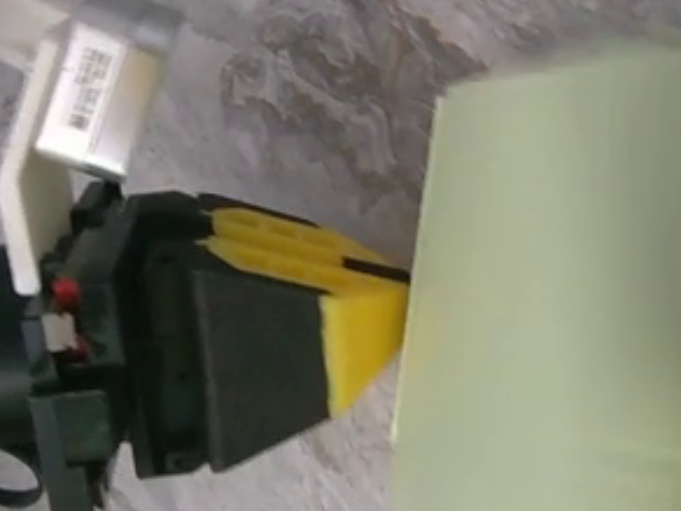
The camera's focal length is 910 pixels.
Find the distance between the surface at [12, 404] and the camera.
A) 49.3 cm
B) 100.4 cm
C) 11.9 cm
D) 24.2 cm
D) 24.2 cm
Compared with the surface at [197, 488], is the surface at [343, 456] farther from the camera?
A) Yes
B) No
B) No
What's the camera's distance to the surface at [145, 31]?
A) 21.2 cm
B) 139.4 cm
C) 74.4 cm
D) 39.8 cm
A) 21.2 cm
